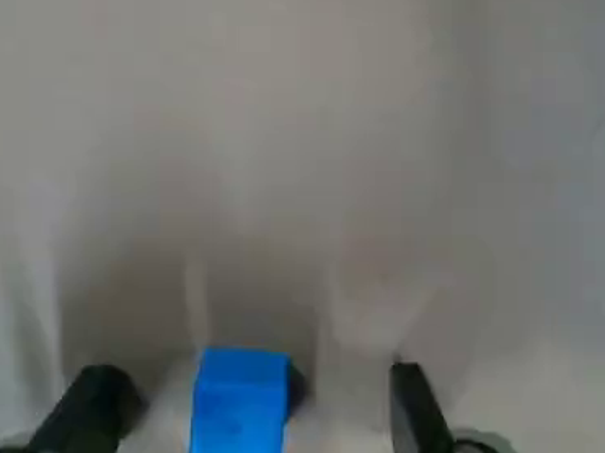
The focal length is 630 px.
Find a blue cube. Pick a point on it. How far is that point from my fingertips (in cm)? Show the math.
Where the fingertips would meet: at (257, 380), depth ≈ 15.6 cm
Blue cube: at (240, 413), depth ≈ 13.0 cm
Forward = object depth - fingertip depth = 13.0 - 15.6 = -2.6 cm
Right of the fingertips ≈ -0.2 cm
Down from the fingertips ≈ -0.2 cm
Distance = √(forward² + right² + down²) = √((-2.6)² + (-0.2)² + (-0.2)²) = 2.6 cm
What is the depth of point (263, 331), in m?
0.15
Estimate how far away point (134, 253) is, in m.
0.15
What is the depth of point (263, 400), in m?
0.13
